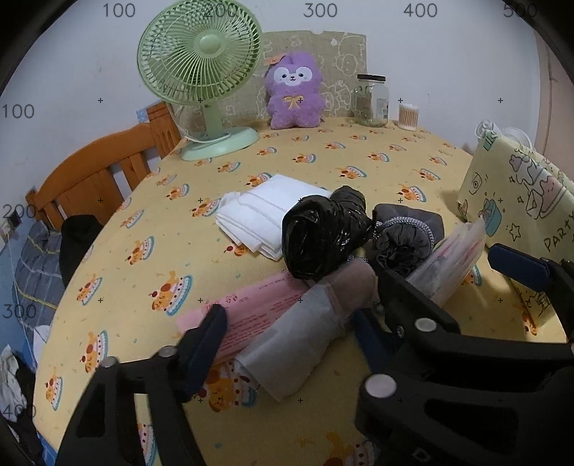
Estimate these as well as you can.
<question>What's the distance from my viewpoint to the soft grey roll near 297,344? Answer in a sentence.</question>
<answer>Its depth is about 94 millimetres.</answer>
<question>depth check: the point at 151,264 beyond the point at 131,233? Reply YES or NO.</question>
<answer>NO</answer>
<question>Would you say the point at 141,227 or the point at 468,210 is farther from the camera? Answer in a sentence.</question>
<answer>That's the point at 141,227.</answer>
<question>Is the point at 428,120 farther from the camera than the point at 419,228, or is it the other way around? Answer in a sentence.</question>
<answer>That's the point at 428,120.</answer>
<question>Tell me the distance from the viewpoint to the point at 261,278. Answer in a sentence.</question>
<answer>The point at 261,278 sits about 154 millimetres away.</answer>
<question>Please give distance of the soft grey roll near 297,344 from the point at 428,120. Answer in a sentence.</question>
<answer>I get 796 millimetres.</answer>
